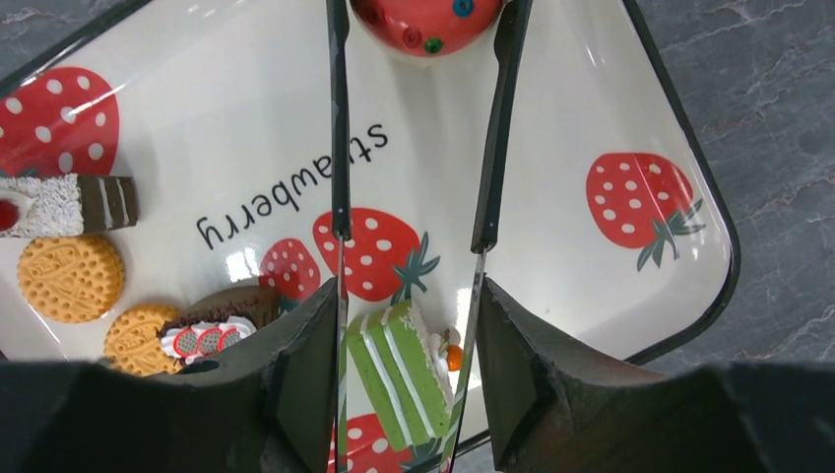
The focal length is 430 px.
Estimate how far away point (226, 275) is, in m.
0.22
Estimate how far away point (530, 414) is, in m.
0.08
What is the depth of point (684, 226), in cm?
20.8
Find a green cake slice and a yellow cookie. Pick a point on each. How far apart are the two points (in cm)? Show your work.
Green cake slice: pixel (404, 378), depth: about 19.8 cm
Yellow cookie: pixel (71, 268), depth: about 20.7 cm
Offset across the image: about 17.1 cm
Depth offset = 20.7 - 19.8 = 0.9 cm
Straight-line distance = sqrt(offset across the image^2 + depth offset^2) = sqrt(17.1^2 + 0.9^2) = 17.1 cm
